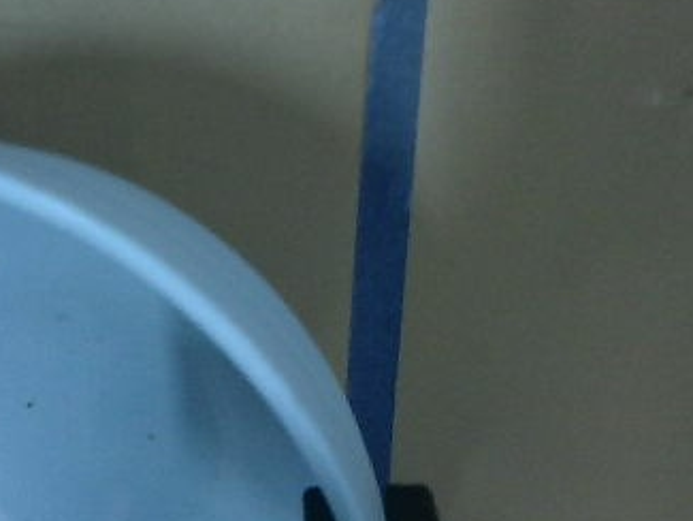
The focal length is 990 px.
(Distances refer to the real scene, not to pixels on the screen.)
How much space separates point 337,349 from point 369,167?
1.46 inches

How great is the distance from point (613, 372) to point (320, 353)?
6.0 centimetres

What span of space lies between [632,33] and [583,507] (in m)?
0.097

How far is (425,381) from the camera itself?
0.201 m

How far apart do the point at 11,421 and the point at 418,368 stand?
0.079 m

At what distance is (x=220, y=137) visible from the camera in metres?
0.183

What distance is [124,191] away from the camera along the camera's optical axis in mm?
171

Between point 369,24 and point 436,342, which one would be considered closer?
point 369,24

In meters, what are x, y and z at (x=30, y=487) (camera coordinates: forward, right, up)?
(0.188, -0.060, -0.043)

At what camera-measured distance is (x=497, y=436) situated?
20.5 cm

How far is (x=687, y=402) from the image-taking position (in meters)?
0.205

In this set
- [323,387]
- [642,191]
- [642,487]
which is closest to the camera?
[323,387]

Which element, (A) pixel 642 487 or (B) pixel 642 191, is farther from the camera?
(A) pixel 642 487

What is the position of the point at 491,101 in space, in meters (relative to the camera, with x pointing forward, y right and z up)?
(0.183, 0.027, 0.029)

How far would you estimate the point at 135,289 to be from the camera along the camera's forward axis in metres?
0.178

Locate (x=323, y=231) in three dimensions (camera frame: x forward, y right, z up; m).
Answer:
(0.190, -0.005, 0.006)

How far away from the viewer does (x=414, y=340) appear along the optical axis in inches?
7.79

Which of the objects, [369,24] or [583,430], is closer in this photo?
[369,24]

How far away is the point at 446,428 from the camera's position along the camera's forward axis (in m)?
0.204

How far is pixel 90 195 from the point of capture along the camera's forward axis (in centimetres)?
15.7

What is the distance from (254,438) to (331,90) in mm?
65

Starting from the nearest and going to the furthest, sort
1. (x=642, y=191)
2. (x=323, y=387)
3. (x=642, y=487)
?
(x=323, y=387)
(x=642, y=191)
(x=642, y=487)
